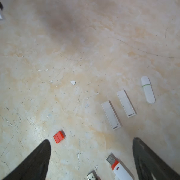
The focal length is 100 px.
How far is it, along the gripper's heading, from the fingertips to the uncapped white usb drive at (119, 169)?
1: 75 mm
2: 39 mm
2
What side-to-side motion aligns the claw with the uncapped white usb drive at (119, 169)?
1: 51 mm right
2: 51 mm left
1
